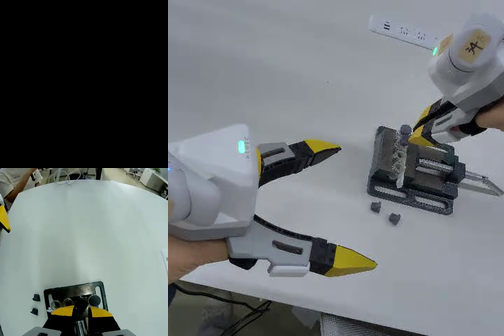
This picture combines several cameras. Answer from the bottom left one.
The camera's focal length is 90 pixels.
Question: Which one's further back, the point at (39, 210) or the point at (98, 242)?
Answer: I'd go with the point at (39, 210).

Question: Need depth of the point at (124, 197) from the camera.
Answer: It's 36.4 cm away.

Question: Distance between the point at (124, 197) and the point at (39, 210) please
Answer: It's about 37.1 cm.

